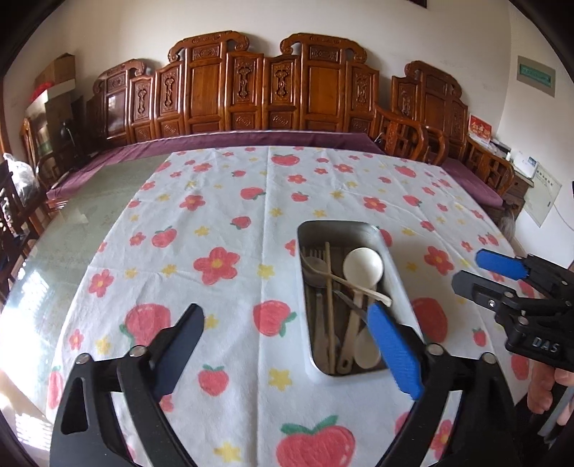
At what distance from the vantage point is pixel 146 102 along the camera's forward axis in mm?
1003

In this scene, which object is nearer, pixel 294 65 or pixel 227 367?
pixel 227 367

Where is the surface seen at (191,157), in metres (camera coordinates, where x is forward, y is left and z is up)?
(0.594, 0.290, 0.264)

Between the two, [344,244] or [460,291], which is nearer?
[460,291]

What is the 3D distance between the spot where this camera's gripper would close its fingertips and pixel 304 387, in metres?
0.137

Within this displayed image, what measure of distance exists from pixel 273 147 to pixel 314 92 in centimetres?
73.5

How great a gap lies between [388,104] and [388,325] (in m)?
1.526

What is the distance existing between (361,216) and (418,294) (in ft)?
0.625

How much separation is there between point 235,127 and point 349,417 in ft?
4.510

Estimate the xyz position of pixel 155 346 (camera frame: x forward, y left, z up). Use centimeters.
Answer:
(6.8, 5.1, -4.0)

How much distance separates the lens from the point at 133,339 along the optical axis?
21.5 cm

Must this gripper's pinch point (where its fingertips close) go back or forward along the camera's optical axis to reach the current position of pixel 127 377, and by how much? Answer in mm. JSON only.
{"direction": "back", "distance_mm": 80}

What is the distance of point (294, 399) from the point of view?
189mm

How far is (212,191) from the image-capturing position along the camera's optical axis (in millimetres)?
454

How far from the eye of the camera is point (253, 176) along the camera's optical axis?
0.506m

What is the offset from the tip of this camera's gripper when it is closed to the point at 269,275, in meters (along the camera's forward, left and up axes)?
(0.175, 0.023, -0.008)

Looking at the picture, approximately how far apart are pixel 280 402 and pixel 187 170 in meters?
0.565

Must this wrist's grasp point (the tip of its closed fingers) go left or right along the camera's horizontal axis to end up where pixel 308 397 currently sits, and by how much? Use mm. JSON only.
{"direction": "right", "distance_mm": 23}

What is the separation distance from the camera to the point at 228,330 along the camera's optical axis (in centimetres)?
24.3

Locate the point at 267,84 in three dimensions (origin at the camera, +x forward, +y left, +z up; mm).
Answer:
(1029, 109, 923)

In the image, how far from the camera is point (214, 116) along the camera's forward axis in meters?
1.110

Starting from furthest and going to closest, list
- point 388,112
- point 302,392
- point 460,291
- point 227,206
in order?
point 388,112
point 227,206
point 302,392
point 460,291

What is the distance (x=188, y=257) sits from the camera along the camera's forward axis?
0.320 meters

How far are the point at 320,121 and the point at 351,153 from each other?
2.185 ft

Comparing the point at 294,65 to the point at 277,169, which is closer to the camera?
the point at 277,169

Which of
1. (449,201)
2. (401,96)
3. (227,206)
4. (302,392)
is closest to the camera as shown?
(302,392)

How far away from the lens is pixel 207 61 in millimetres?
915
